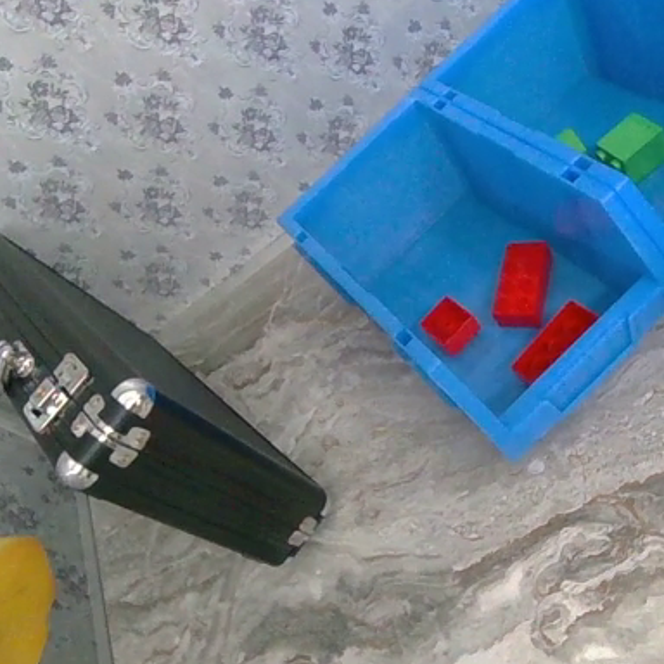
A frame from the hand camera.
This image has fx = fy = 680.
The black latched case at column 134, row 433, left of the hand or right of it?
left

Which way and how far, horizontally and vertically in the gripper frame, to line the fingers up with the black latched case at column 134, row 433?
left: 12.7 cm / down: 13.1 cm

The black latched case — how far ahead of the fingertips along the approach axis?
21.7 cm

